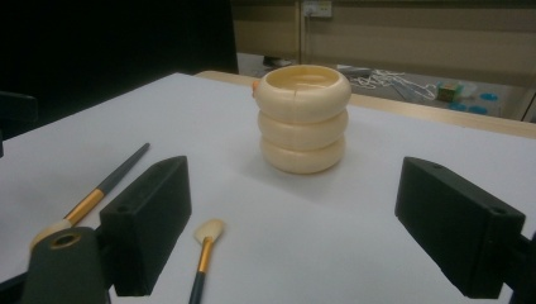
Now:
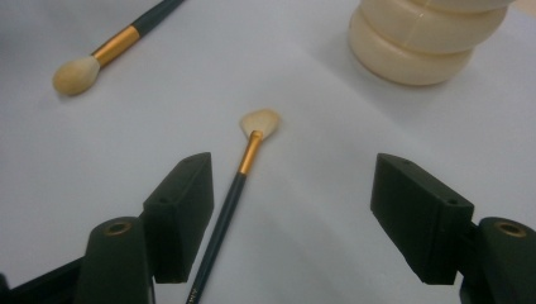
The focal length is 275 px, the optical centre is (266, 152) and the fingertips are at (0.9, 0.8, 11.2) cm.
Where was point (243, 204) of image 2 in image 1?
[206, 298]
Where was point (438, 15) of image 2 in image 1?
[305, 127]
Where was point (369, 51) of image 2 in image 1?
[277, 158]
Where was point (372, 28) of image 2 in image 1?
[273, 144]
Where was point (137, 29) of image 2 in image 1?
[101, 190]
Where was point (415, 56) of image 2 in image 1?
[306, 153]
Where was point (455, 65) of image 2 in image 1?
[335, 151]
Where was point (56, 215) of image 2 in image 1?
out of view
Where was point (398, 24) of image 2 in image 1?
[285, 137]
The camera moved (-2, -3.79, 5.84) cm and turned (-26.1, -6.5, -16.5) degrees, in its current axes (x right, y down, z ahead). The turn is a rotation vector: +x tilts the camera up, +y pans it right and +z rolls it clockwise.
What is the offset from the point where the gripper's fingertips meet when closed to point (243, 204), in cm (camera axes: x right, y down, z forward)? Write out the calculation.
Match in image 1: (206, 298)
Lens distortion: small
With the camera's turn undone = (206, 298) rotated by (26.1, 6.5, 16.5) degrees = (225, 146)
Parallax in y = 146 − 204 = -58 px
Pixels from centre = 146 − 152 = -6 px
Depth = (focal length × move down − pixels from centre × move ahead) ÷ parallax = (275 × (-3.79) − (-6) × 5.84) ÷ (-58) = (-1042.25 − (-35.04)) ÷ (-58) = -1007.21 ÷ (-58) = 17.4 cm
Right of the camera = (x − centre x) × depth ÷ focal length = (243 − 266) × 17.4 ÷ 275 = -1.5 cm
Down from the camera = (y − centre y) × depth ÷ focal length = (204 − 152) × 17.4 ÷ 275 = 3.3 cm
Offset = (right, down, depth) − fingertips = (-1.5, 3.3, 17.4) − (0.9, 0.8, 11.2) = (-2.4, 2.5, 6.2) cm
If I closed now, would that point be between the fingertips? no
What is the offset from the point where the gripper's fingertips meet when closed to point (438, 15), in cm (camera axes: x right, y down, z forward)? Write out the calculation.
Match in image 1: (305, 127)
Lens distortion: small
With the camera's turn undone = (305, 127) rotated by (26.1, 6.5, 16.5) degrees = (373, 5)
Parallax in x = 373 − 438 = -65 px
Pixels from centre = 373 − 266 = 107 px
Depth = (focal length × move right − pixels from centre × move ahead) ÷ parallax = (275 × (-2) − 107 × 5.84) ÷ (-65) = (-550 − 624.88) ÷ (-65) = -1174.88 ÷ (-65) = 18.1 cm
Right of the camera ≈ 11.4 cm
Down from the camera ≈ -9.1 cm
Offset = (right, down, depth) − fingertips = (11.4, -9.1, 18.1) − (0.9, 0.8, 11.2) = (10.5, -9.9, 6.9) cm
If I closed now, would that point be between the fingertips? no
